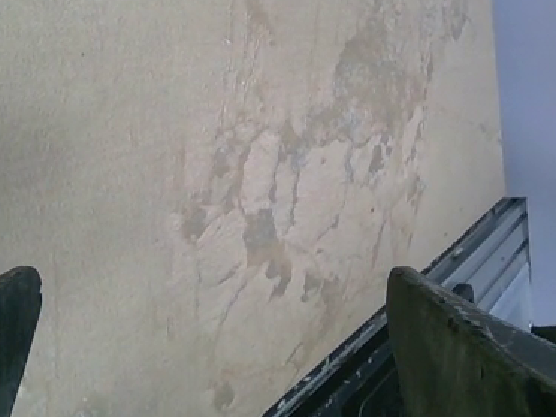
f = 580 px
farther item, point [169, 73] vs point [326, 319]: Point [326, 319].
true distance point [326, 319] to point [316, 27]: 16 cm.
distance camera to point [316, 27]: 32 cm.
